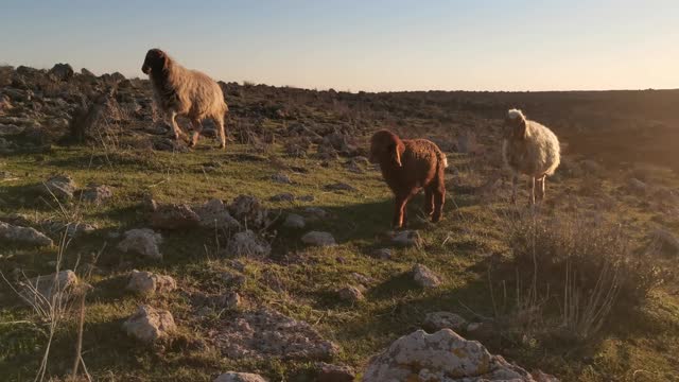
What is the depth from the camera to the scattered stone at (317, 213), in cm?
776.2
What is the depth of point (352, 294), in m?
5.551
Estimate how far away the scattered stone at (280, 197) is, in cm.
843.0
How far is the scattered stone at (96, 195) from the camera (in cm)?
689.8
